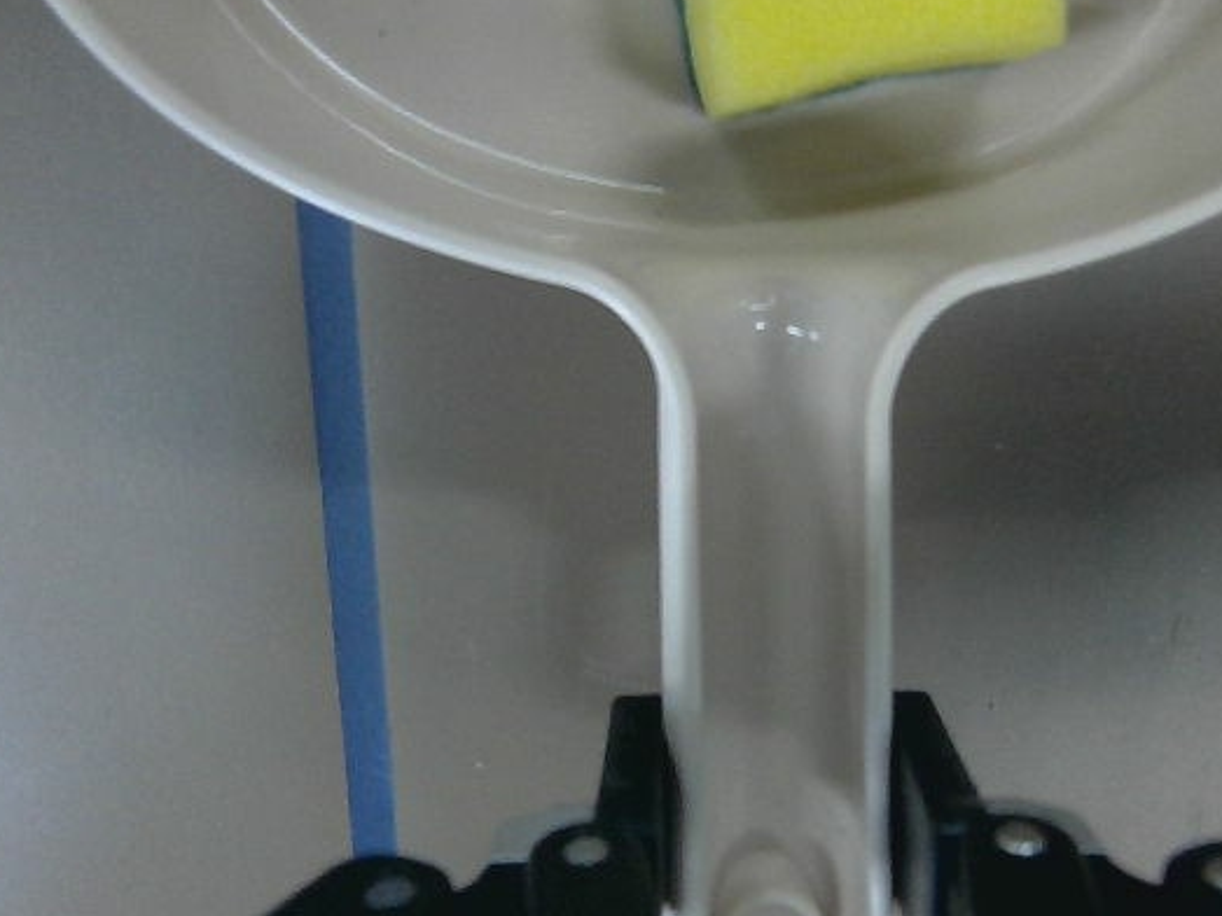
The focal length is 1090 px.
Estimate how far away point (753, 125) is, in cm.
19.8
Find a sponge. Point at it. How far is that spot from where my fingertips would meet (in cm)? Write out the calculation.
Where the fingertips would meet: at (775, 748), depth ~ 15.9 cm
Sponge: at (795, 8), depth ~ 17.5 cm
Ahead = object depth - fingertip depth = 17.5 - 15.9 = 1.6 cm
Right of the fingertips ~ 0.4 cm
Down from the fingertips ~ -11.5 cm
Distance = sqrt(ahead**2 + right**2 + down**2) = sqrt(1.6**2 + 0.4**2 + (-11.5)**2) = 11.6 cm
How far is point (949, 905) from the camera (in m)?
0.119
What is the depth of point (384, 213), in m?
0.153
